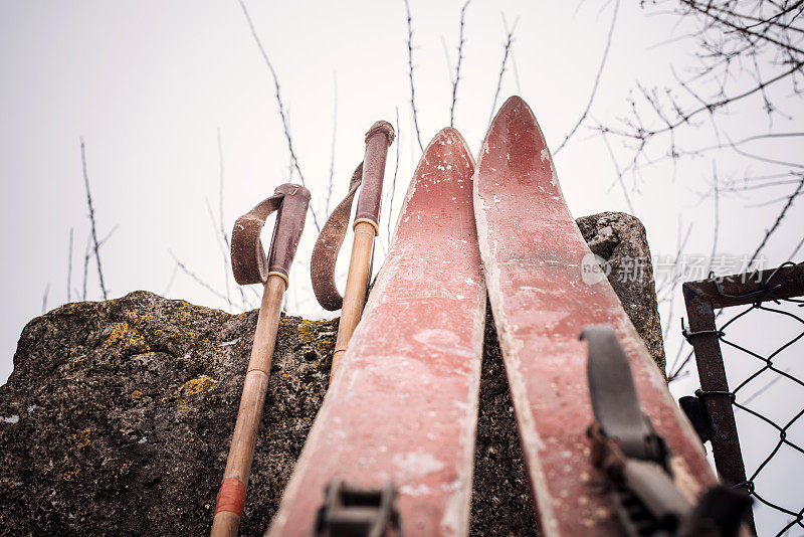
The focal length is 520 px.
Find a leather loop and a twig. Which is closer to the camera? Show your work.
Leather loop: pixel (332, 247), depth: about 48.4 cm
Twig: pixel (221, 223), depth: about 82.6 cm
Compare the depths: 48.4 < 82.6
Closer: leather loop
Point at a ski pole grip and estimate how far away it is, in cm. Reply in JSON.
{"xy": [374, 173], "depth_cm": 50.8}
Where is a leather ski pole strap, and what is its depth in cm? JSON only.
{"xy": [344, 211], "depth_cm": 50.1}
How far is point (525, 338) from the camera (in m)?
0.31
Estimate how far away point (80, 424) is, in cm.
37.5
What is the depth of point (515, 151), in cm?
46.4
